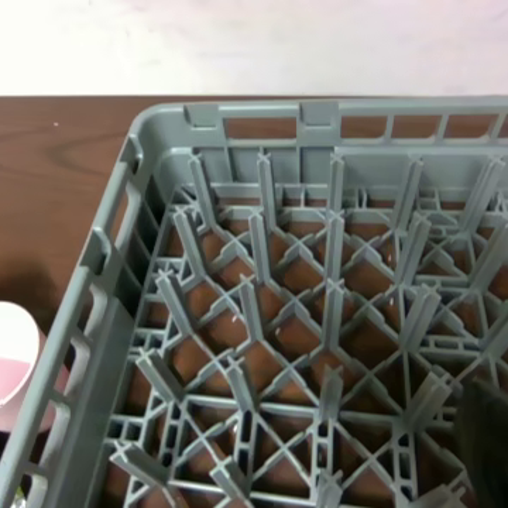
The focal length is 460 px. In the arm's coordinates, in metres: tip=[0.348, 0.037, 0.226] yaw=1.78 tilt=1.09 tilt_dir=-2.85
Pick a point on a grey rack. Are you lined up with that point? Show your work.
Grey rack: pixel (251, 225)
Where the gripper would land if it went straight down: below the image
Offset right in the image: about -0.005 m
Offset up in the image: about 0.175 m
Image right, in the arm's axes = (cos(yaw), sin(yaw)) = (cos(1.78), sin(1.78)) = (-0.208, 0.978)
Image up, in the arm's axes = (-sin(yaw), cos(yaw)) = (-0.978, -0.208)
Move = offset right * image right + offset up * image up = -0.005 * (-0.208, 0.978) + 0.175 * (-0.978, -0.208) = (-0.170, -0.041) m
Goal = tip + move = (0.348, 0.037) + (-0.170, -0.041) = (0.178, -0.004) m
Distance to move = sqrt((-0.170)^2 + (-0.041)^2) = 0.175 m
Lined up (within 0.02 m)? 0.175 >= 0.02, so no
